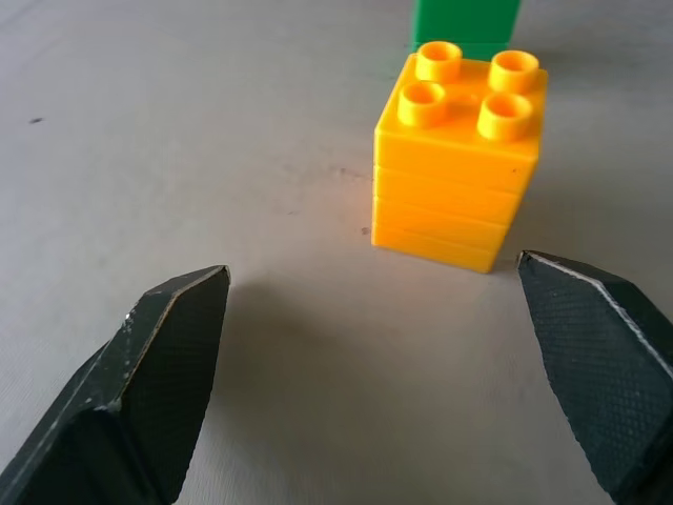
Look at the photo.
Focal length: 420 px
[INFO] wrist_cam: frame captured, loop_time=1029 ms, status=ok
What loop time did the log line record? 1029 ms
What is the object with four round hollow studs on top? It is a stack of plastic toy building bricks.
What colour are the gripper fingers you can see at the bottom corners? Black, with worn edges
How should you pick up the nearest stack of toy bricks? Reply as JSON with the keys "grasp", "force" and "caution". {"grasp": "close both fingers on opposite flat sides, low enough to hold the bottom layer", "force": "gentle but firm", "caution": "lift straight up so the layers do not come apart"}
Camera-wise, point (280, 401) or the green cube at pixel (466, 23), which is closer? point (280, 401)
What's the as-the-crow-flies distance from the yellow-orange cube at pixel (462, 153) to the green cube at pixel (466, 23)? about 82 millimeters
